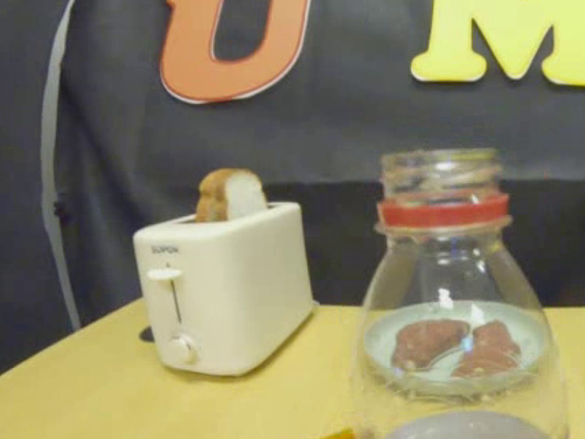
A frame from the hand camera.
**Question:** Camera distance of the spot at (386, 10)?
**Answer:** ~64.1cm.

**Question:** Camera distance of the white toaster located at (220, 289)?
**Answer:** ~41.5cm.

**Question:** Camera distance of the spot at (122, 222)?
**Answer:** ~80.6cm.

**Question:** Camera distance of the spot at (570, 353)?
**Answer:** ~36.1cm.

**Question:** Camera distance of the spot at (375, 112)?
**Answer:** ~64.0cm.

